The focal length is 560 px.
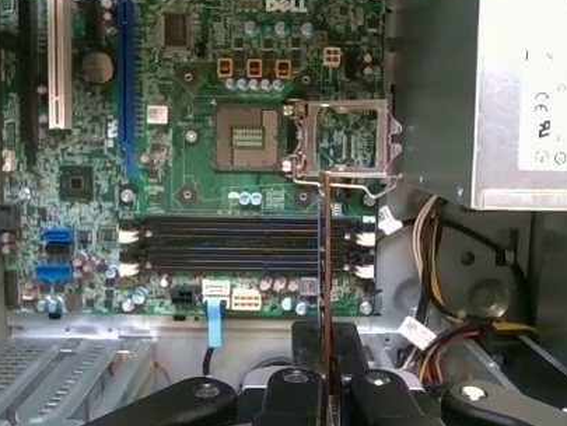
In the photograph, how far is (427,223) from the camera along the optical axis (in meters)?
0.361

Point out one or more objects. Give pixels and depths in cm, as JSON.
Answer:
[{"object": "green board", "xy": [186, 55], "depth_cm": 34.9}]

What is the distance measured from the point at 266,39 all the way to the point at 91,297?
8.05 inches

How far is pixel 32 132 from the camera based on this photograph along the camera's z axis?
0.346m

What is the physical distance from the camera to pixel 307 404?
0.105 meters

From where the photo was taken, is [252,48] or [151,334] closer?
[252,48]

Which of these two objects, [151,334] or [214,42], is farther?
[151,334]

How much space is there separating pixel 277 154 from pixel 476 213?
0.142 meters

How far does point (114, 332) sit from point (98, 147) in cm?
12.8

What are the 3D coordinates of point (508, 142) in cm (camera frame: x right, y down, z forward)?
(8.9, -2.8, 21.7)

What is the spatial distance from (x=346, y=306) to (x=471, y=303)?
3.50 inches

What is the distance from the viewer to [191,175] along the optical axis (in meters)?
0.359

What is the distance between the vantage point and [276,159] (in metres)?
0.356

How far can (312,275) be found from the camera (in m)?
0.364

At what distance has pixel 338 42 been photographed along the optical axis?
34.9 cm

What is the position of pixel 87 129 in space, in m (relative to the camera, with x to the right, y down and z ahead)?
(-0.126, -0.054, 0.354)

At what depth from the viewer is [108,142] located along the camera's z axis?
0.355m

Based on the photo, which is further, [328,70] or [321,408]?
[328,70]
